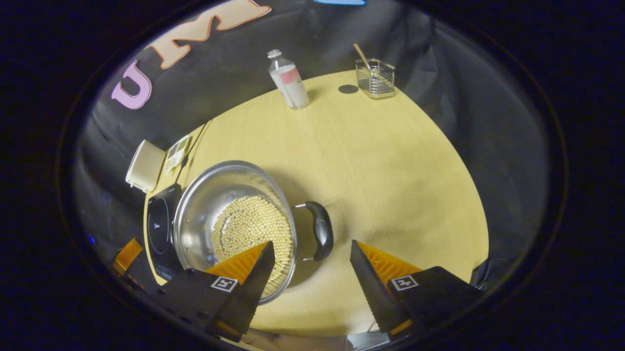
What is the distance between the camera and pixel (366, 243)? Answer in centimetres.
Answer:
20.7
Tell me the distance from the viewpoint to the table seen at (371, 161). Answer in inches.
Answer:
10.2
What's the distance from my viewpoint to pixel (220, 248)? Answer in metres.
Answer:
0.252
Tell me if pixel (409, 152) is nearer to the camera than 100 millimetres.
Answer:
No.
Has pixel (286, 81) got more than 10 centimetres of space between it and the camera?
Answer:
Yes.
